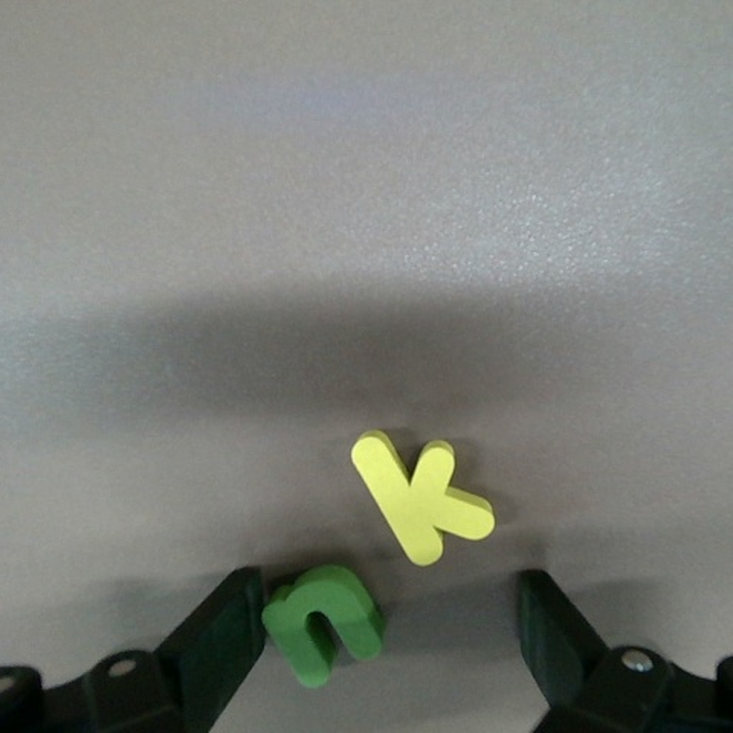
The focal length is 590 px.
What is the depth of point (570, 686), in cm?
10.0
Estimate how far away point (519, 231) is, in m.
0.134
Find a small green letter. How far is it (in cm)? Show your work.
Position in the image: (329, 591)
Edge pixels: (281, 651), (370, 595)
Size in the image = √((370 - 281)² + (651 - 595)²) = 105 px
Actual size ≈ 2.5 cm
Depth = focal length × actual size / size in the image = 590 × 2.5 / 105 = 14.0 cm
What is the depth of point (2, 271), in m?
0.137
